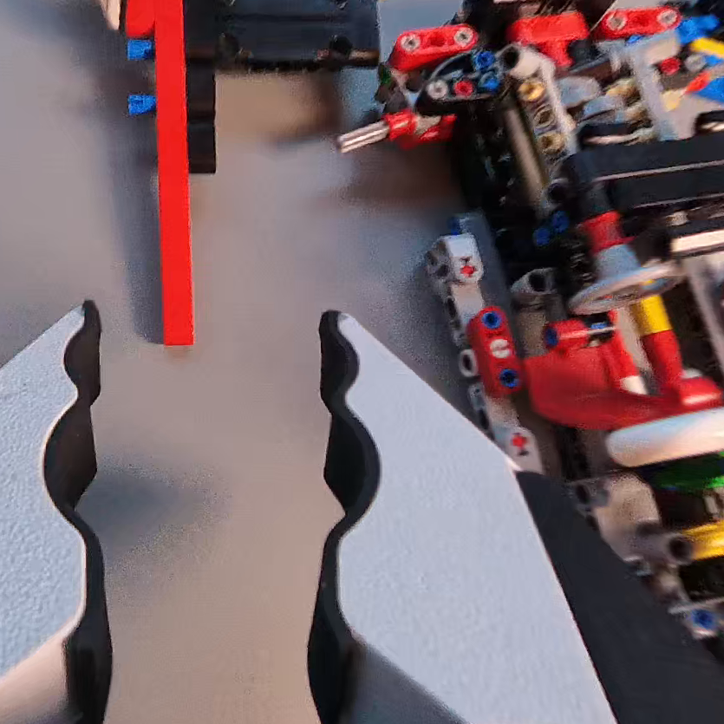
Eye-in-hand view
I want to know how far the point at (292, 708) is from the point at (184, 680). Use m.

0.028 m.

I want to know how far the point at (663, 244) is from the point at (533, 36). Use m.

0.089 m.

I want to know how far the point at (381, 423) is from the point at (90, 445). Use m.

0.046 m.

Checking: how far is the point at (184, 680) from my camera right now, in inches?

6.5 in.

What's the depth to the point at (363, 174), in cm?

22.0 cm.

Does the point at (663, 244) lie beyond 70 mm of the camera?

Yes.

